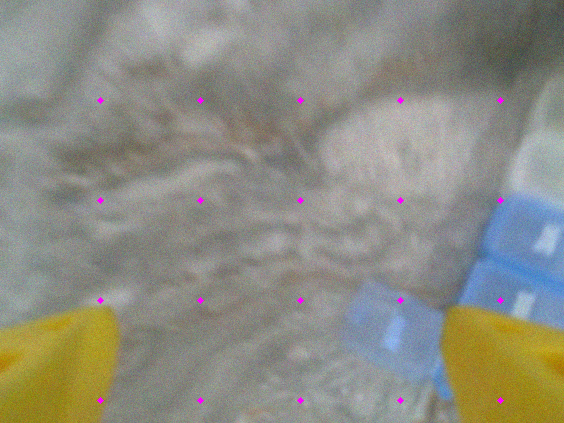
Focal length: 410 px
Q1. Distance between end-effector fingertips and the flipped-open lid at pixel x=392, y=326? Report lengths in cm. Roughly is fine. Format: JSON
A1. {"answer_cm": 11}

